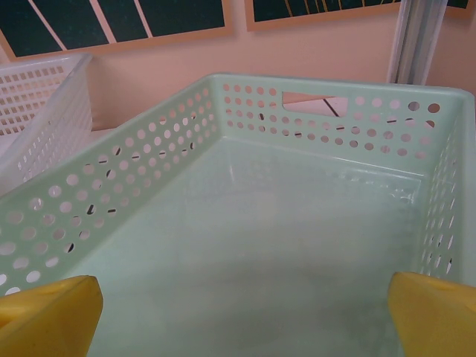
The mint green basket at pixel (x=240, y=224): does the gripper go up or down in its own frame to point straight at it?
down
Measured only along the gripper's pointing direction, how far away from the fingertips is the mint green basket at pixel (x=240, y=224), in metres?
0.145
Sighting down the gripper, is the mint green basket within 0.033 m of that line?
No.
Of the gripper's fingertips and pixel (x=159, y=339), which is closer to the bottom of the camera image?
Pixel (x=159, y=339).
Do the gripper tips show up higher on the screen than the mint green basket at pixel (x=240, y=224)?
No.
